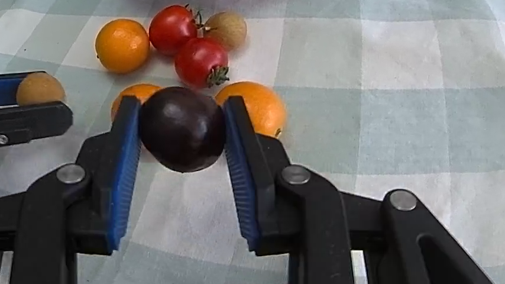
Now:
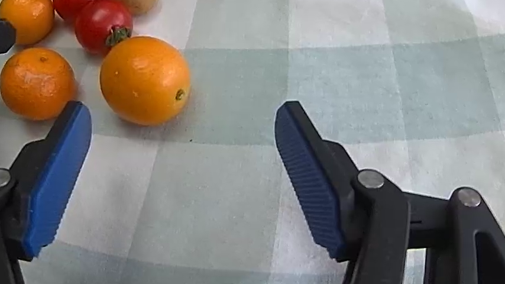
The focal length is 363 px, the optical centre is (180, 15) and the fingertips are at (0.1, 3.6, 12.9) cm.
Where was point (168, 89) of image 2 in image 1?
[270, 129]
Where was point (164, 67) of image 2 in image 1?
[265, 110]
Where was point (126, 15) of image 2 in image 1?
[222, 53]
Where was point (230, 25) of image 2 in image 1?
[313, 65]
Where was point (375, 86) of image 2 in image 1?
[429, 125]
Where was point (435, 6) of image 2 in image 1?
[483, 55]
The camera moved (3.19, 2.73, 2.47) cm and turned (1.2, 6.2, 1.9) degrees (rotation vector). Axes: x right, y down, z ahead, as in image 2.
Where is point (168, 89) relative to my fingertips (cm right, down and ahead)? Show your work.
Match in image 1: (270, 129)
Lens distortion: too large to triangulate
Estimated depth ≈ 14.1 cm
Right of the camera = (x − centre x) × depth / focal length = (168 − 180) × 14.1 / 363 = -0.5 cm
Down from the camera = (y − centre y) × depth / focal length = (89 − 15) × 14.1 / 363 = 2.9 cm
Offset = (right, down, depth) − fingertips = (-0.5, 2.9, 14.1) − (0.1, 3.6, 12.9) = (-0.6, -0.7, 1.2) cm
Would the fingertips close on that exact spot? maybe
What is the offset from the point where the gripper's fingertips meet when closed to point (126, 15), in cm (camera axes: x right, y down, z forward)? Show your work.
Match in image 1: (222, 53)
Lens distortion: small
Corrected for the turn = (222, 53) rotated by (-1.2, -6.2, -1.9) degrees = (184, 60)
Shift in x = 184 − 126 = 58 px
Pixels from centre = 184 − 180 = 4 px
Depth = (focal length × move right − pixels from centre × move ahead) / shift = (363 × 3.19 − 4 × 2.47) / 58 = (1157.97 − 9.88) / 58 = 1148.09 / 58 = 19.8 cm
Right of the camera = (x − centre x) × depth / focal length = (126 − 180) × 19.8 / 363 = -2.9 cm
Down from the camera = (y − centre y) × depth / focal length = (15 − 15) × 19.8 / 363 = 0.0 cm
Offset = (right, down, depth) − fingertips = (-2.9, 0.0, 19.8) − (0.1, 3.6, 12.9) = (-3.0, -3.6, 6.9) cm
Would the fingertips close on that exact spot? no
